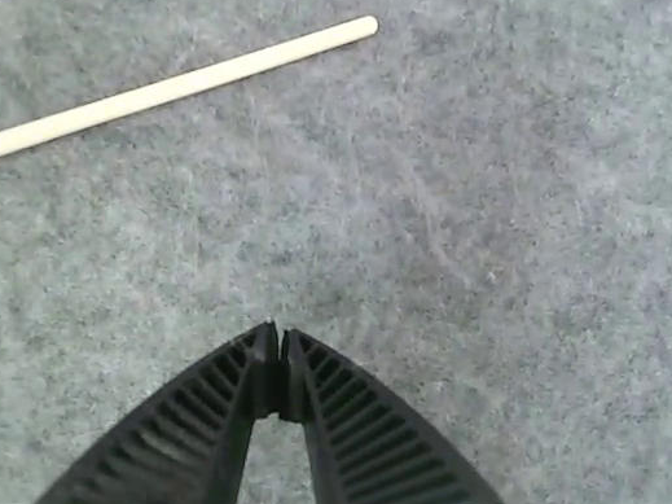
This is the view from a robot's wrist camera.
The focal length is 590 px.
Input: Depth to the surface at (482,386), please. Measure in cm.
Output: 17.2 cm.
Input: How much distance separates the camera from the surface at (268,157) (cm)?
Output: 16.8 cm.
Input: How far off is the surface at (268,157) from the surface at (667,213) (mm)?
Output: 129 mm.
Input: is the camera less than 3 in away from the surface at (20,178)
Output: No.
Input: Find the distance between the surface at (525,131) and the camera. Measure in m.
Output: 0.187 m.
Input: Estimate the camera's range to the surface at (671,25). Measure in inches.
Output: 8.1 in.
